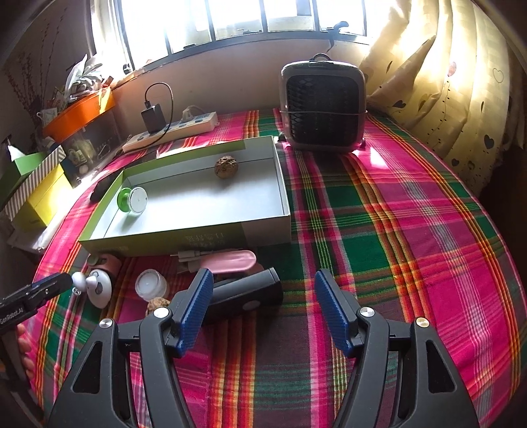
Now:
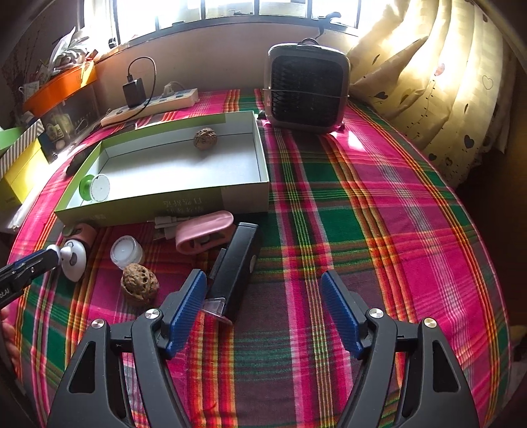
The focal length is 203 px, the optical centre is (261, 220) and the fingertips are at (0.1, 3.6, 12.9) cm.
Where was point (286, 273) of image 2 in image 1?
[308, 306]
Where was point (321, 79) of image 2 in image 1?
[337, 97]
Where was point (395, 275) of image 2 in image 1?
[420, 302]
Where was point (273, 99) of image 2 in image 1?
[291, 121]
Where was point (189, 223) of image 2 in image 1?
[212, 258]
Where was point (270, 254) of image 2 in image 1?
[293, 287]
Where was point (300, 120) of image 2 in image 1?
[320, 141]
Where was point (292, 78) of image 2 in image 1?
[308, 98]
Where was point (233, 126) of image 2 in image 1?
[253, 152]
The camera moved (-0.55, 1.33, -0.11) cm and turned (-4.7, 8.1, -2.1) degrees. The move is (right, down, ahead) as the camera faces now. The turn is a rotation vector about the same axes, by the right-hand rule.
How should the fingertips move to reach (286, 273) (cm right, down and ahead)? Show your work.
Same point in image 1: (308, 306)
Lens distortion: too large to triangulate
Depth ≈ 14.3 cm
Right of the camera = (x − centre x) × depth / focal length = (286 − 261) × 14.3 / 203 = 1.8 cm
Down from the camera = (y − centre y) × depth / focal length = (273 − 220) × 14.3 / 203 = 3.7 cm
Offset = (right, down, depth) − fingertips = (1.8, 3.7, 14.3) − (0.1, 3.6, 12.9) = (1.7, 0.1, 1.4) cm
Would closing now pinch that exact spot? maybe
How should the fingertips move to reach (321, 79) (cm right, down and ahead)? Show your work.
Same point in image 1: (337, 97)
Lens distortion: too large to triangulate
Depth ≈ 20.5 cm
Right of the camera ≈ 7.6 cm
Down from the camera ≈ -18.0 cm
Offset = (right, down, depth) − fingertips = (7.6, -18.0, 20.5) − (0.1, 3.6, 12.9) = (7.5, -21.6, 7.6) cm
Would closing now pinch that exact spot? no
